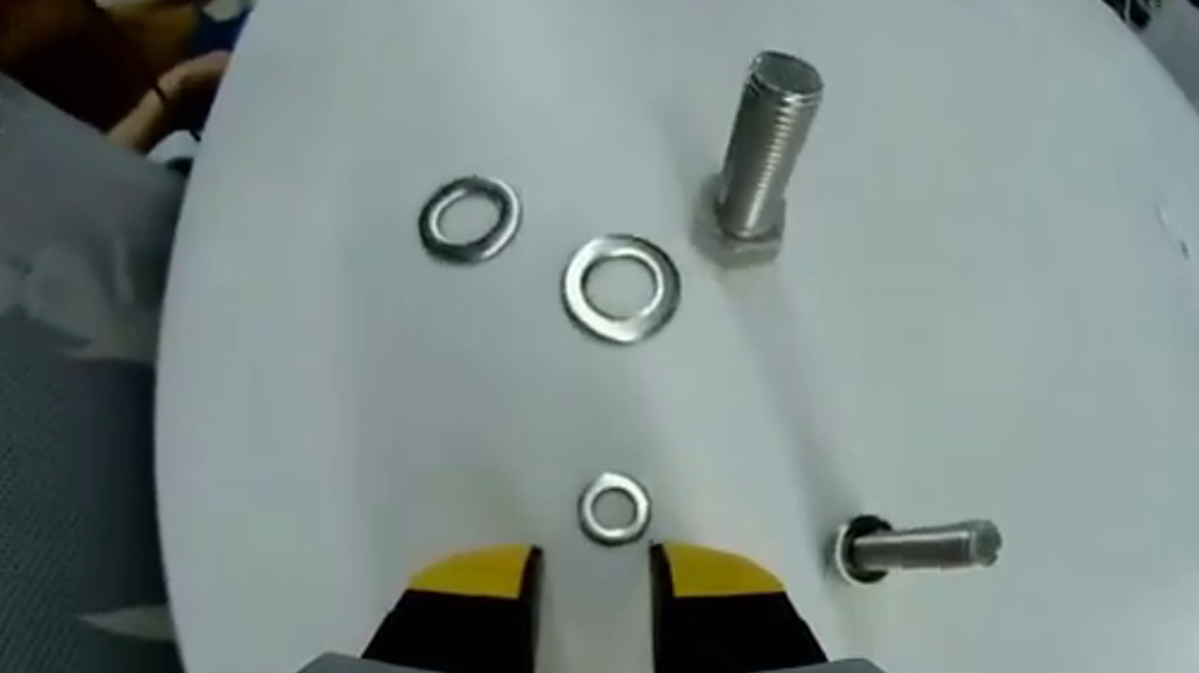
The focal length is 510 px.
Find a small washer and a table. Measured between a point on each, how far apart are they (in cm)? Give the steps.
Small washer: pixel (611, 506), depth ≈ 12.9 cm
Table: pixel (941, 219), depth ≈ 16.0 cm
Offset in the image plane ≈ 16.3 cm
Depth offset = 16.0 - 12.9 = 3.1 cm
Straight-line distance = sqrt(offset in the image plane^2 + depth offset^2) = sqrt(16.3^2 + 3.1^2) = 16.6 cm
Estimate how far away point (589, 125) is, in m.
0.186
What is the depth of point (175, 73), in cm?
43.4
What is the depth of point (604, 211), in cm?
16.8
